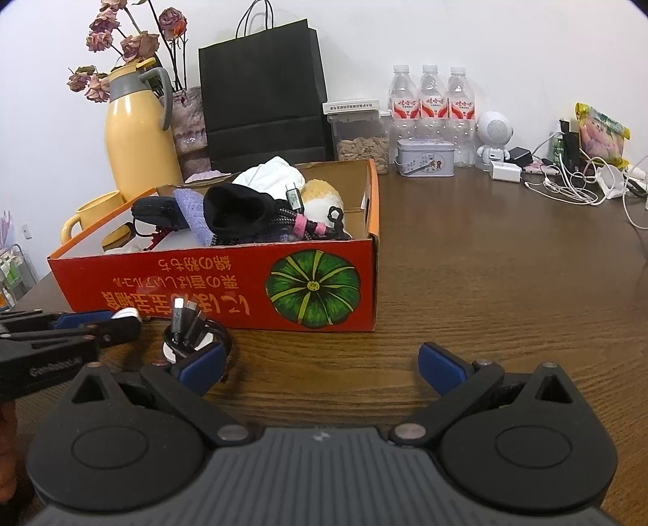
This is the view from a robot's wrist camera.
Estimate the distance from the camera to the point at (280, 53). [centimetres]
About 46.3 cm

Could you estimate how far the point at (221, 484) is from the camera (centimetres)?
About 3.9 cm

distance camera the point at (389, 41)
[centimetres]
About 50.5 cm

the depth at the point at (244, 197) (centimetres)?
About 19.4 cm

